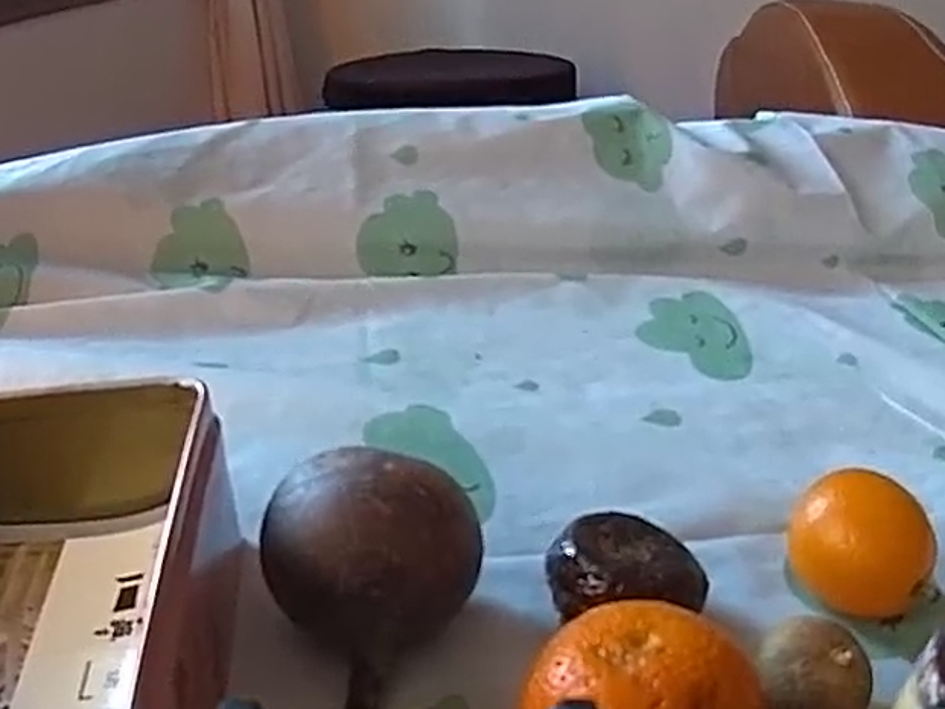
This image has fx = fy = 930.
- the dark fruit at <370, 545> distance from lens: 7.5 in
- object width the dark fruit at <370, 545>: 1.8 in
